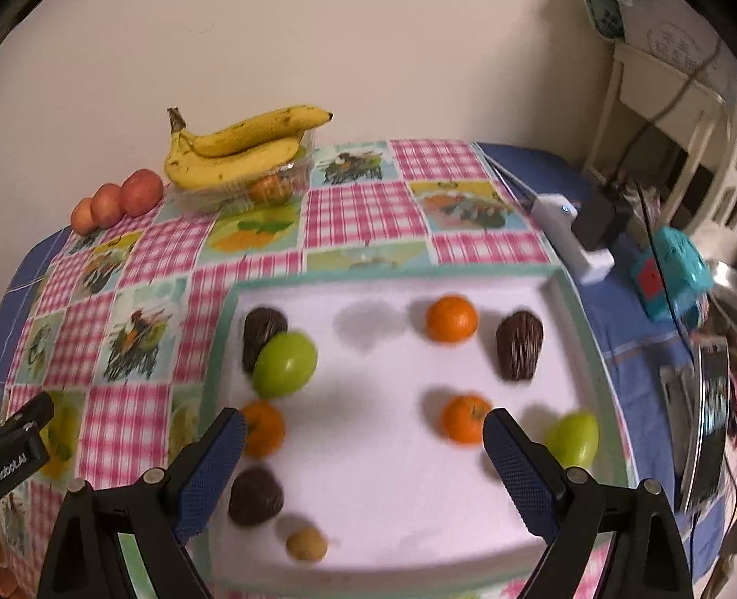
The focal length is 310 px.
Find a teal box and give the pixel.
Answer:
(670,273)

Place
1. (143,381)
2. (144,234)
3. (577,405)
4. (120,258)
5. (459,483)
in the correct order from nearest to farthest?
1. (459,483)
2. (577,405)
3. (143,381)
4. (120,258)
5. (144,234)

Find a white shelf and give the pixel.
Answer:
(650, 87)

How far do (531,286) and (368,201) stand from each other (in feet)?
0.649

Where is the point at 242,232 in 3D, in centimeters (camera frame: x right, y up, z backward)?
(-13.9, 7.7, -31.9)

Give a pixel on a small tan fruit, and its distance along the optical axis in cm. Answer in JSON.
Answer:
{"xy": [307, 545], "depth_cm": 13.2}

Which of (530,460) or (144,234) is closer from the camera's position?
(530,460)

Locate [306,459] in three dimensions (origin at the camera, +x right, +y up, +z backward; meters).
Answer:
(-0.041, -0.106, -0.182)

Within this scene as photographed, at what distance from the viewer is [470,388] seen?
208 millimetres

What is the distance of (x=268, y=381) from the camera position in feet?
0.628

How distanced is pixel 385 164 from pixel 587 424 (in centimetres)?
38.2

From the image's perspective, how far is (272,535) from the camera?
0.150 m

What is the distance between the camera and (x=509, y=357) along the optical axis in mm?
201

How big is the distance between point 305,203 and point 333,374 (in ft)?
0.713

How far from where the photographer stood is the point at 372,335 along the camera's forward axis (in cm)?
23.7

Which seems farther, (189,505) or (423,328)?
(423,328)

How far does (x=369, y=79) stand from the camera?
0.368 meters

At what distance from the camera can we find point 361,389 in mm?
211

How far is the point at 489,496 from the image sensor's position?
0.527ft

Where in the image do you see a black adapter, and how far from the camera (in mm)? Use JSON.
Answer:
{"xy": [582, 228], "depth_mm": 256}

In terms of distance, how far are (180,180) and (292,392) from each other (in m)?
0.284
